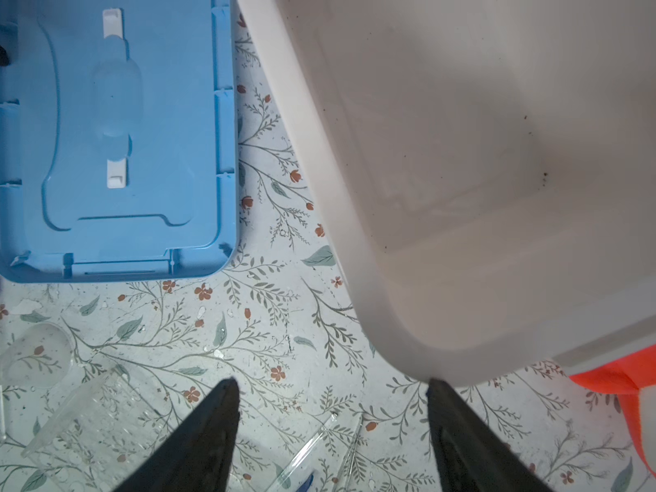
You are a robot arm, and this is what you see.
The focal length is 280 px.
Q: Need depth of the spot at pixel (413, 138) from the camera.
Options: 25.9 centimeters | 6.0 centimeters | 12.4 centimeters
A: 25.9 centimeters
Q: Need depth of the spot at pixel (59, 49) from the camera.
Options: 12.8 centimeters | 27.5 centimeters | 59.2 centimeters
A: 27.5 centimeters
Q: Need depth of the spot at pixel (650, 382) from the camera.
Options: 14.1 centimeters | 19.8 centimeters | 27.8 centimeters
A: 19.8 centimeters
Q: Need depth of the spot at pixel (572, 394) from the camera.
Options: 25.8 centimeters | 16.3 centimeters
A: 25.8 centimeters
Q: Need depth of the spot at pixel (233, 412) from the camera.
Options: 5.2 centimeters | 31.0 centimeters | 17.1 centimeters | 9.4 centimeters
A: 9.4 centimeters
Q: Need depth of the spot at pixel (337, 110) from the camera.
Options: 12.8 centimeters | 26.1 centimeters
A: 26.1 centimeters
